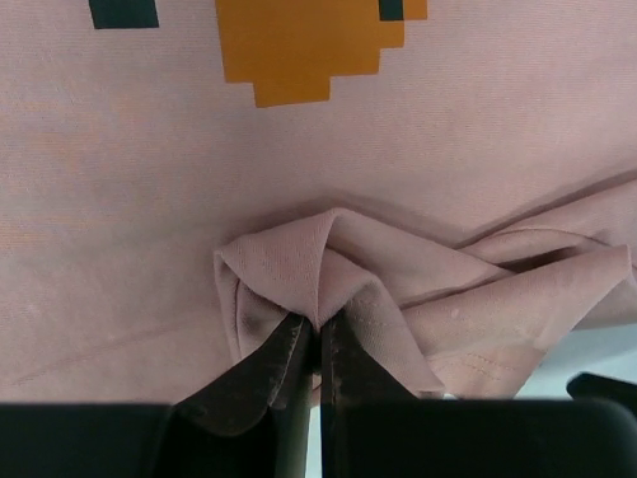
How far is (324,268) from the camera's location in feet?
0.471

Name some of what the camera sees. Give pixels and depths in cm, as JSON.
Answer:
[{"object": "chest graphic", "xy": [318, 26], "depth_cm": 13.0}]

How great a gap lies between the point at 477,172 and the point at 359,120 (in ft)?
0.158

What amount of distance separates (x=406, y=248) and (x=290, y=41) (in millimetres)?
72

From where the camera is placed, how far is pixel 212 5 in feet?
0.398

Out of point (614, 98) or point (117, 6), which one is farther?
point (614, 98)

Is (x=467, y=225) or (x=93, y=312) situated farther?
(x=467, y=225)

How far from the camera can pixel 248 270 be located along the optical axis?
140 mm

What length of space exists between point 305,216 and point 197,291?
0.040m

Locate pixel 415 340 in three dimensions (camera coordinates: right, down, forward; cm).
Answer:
(3.1, 3.3, 15.9)

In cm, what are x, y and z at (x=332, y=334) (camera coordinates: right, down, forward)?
(0.3, 2.3, 11.6)

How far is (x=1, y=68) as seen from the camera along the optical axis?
0.371 ft

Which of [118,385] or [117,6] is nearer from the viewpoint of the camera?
[117,6]

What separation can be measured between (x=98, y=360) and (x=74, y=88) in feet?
0.261

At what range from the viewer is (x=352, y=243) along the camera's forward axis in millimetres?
154

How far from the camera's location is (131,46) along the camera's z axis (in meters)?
0.119

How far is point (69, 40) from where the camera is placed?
0.115 meters

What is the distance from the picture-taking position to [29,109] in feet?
0.388
